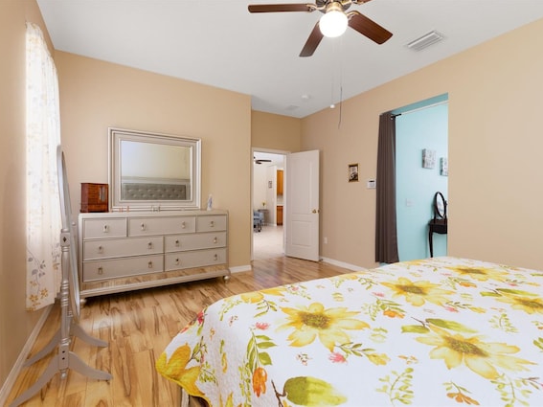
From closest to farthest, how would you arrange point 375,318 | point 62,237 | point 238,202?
point 375,318 → point 62,237 → point 238,202

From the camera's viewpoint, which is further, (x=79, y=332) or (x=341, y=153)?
(x=341, y=153)

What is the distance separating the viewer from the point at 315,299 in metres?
1.13

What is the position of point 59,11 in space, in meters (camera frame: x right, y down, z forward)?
(-1.90, -1.73, 2.46)

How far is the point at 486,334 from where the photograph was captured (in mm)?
809

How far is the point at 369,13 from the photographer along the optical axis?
2.30 metres

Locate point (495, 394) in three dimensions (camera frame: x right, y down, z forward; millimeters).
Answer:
(501, 425, 561)

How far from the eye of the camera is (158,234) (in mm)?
3187

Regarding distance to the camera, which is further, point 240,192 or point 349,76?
point 240,192

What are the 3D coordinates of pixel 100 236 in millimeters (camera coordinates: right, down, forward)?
(-1817, 345, 2888)

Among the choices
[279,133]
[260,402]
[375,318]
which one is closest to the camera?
[260,402]

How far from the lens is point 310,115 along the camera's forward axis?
5126 mm

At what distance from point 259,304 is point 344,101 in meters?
4.11

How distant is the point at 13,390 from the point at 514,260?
4.05 metres

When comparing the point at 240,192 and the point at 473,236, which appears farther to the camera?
the point at 240,192

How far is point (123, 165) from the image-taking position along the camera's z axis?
3.38m

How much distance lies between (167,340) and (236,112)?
126 inches

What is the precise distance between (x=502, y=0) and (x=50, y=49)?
4.31 m

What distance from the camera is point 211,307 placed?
1174mm

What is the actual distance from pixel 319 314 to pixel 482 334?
526 mm

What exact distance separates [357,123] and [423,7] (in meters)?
1.99

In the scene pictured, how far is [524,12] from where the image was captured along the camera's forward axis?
86.8 inches

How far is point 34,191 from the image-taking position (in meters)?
2.01
